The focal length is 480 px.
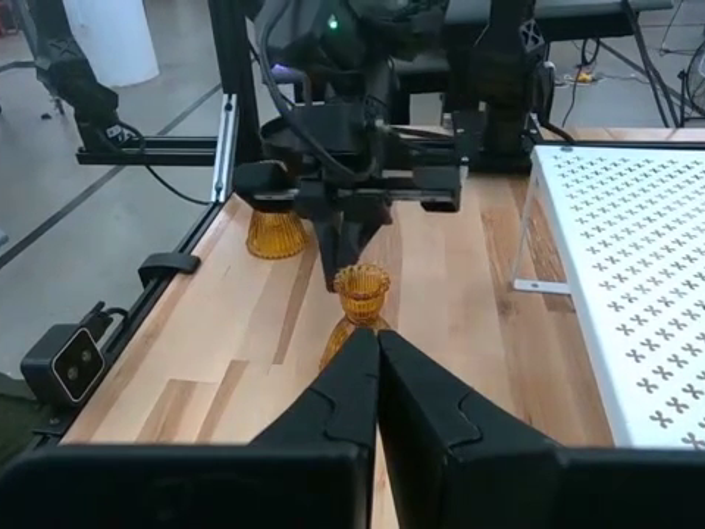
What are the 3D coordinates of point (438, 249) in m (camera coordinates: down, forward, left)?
(-0.016, 0.512, -0.091)

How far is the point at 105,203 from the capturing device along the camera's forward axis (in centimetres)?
251.3

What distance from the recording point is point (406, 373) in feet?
0.26

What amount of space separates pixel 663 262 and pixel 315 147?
22.2 centimetres

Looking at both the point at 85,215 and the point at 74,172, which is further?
the point at 74,172

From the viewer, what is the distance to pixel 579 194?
310 millimetres

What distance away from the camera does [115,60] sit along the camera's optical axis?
3.73 m

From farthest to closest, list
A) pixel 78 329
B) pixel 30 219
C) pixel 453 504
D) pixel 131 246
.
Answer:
pixel 30 219, pixel 131 246, pixel 78 329, pixel 453 504

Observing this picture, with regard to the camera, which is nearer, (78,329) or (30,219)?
(78,329)

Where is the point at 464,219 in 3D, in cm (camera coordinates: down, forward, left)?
(-5.2, 55.9, -13.0)

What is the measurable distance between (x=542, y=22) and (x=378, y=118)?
2.426 ft

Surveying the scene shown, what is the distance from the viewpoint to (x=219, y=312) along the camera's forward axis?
0.44m

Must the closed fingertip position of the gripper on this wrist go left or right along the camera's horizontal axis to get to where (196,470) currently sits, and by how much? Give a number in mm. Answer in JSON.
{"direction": "left", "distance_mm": 16}

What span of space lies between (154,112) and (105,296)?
2159mm

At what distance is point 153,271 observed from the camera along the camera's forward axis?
0.49 meters

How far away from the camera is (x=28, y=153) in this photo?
3111 millimetres

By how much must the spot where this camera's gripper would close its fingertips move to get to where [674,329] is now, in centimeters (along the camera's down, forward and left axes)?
(1.0, 10.2, -13.5)

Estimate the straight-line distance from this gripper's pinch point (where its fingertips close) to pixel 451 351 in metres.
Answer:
0.29

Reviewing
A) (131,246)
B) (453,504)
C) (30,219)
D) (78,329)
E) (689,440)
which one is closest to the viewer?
(453,504)

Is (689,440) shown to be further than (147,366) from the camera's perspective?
No

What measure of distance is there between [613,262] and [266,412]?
243 millimetres

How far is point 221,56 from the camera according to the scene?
611 millimetres

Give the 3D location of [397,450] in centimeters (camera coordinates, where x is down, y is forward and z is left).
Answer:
(3.1, 8.0, -0.7)

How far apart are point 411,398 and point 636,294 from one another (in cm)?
20.4

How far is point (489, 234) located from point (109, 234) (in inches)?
85.61

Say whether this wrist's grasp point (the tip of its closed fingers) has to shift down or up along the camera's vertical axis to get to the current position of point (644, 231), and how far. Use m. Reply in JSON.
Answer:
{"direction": "up", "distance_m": 0.038}

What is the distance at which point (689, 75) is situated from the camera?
3039mm
